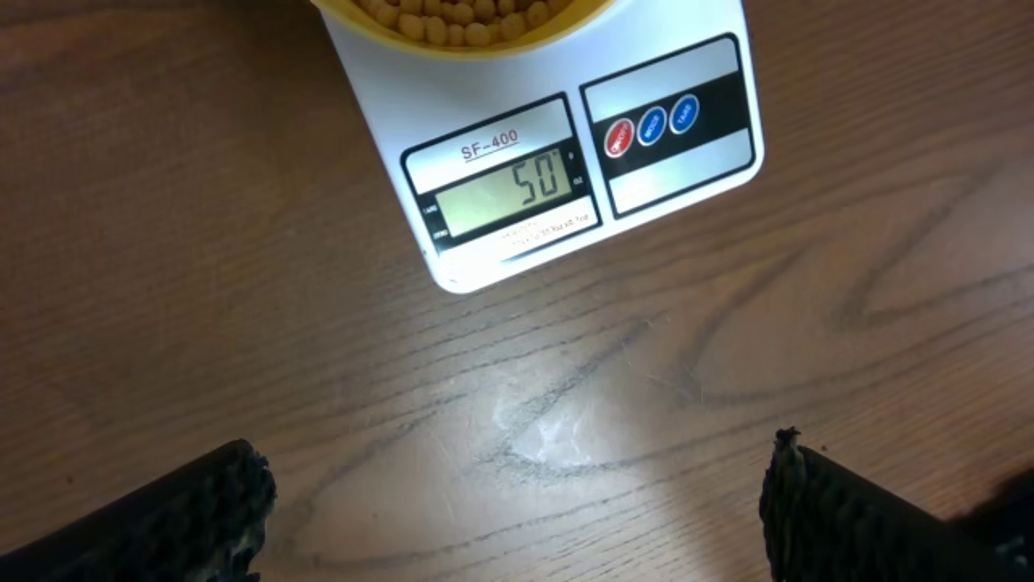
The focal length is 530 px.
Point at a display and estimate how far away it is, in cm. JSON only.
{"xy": [525, 185], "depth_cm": 20.7}
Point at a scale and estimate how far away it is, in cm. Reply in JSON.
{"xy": [551, 144], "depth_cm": 20.4}
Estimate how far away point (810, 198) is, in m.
0.250
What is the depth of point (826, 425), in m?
0.280
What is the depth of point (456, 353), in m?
0.237
